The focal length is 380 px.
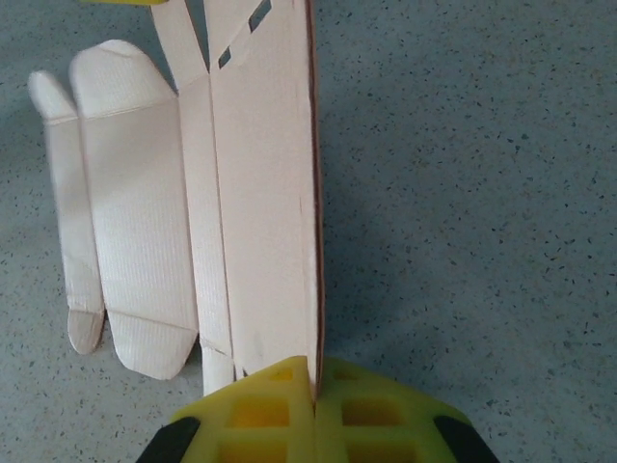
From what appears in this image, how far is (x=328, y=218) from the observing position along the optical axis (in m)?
0.26

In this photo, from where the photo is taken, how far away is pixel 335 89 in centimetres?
29.1

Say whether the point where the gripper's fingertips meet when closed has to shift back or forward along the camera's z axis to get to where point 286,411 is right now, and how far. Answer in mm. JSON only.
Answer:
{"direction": "back", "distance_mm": 23}

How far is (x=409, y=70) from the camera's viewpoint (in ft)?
0.91

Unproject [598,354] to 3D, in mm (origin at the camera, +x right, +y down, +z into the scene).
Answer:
(156, 64, 202)

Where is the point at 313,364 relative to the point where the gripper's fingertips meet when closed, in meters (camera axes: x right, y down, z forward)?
(-0.001, -0.009, -0.017)

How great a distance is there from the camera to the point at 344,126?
279mm

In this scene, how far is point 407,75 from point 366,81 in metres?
0.03

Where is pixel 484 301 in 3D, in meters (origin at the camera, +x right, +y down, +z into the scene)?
(0.104, 0.039, 0.224)

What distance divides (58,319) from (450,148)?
324 mm

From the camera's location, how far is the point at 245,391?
0.240 ft

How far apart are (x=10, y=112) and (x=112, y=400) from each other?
0.32 meters

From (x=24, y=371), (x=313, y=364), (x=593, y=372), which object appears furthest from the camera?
(x=24, y=371)

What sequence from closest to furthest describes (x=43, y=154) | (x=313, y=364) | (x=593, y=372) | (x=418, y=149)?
1. (x=313, y=364)
2. (x=593, y=372)
3. (x=418, y=149)
4. (x=43, y=154)

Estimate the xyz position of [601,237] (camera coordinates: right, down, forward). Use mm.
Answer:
(169, 1, 217)

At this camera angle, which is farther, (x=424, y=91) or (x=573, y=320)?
(x=424, y=91)

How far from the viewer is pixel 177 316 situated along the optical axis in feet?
0.76

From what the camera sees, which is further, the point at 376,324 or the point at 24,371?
the point at 24,371

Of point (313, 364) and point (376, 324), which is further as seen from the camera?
point (376, 324)

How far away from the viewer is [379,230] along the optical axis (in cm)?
25.2

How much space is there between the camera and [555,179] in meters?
0.23

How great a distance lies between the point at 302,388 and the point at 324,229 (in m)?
0.19

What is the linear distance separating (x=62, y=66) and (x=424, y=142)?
371 millimetres

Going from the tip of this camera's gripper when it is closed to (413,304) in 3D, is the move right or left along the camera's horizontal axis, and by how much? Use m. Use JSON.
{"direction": "right", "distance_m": 0.062}

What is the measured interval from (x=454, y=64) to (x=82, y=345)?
347 millimetres

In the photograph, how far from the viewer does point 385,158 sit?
265 millimetres

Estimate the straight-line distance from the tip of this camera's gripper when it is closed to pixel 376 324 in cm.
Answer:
15.0
